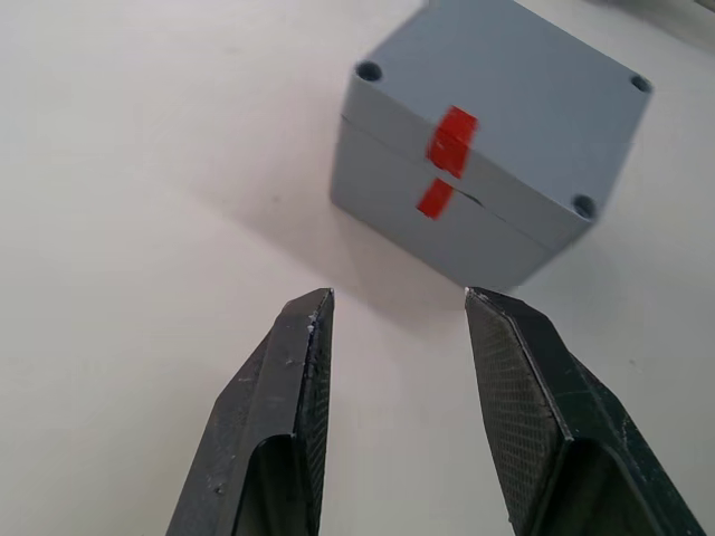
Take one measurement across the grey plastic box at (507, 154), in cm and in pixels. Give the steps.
Physical size: about 8.2 cm
Endpoints: (355, 66), (602, 210)
Apparent size = sqrt((602 - 355)^2 + (210 - 66)^2) = 286 px
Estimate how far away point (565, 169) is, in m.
0.126
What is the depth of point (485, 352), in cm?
8.6
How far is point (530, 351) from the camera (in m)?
0.068
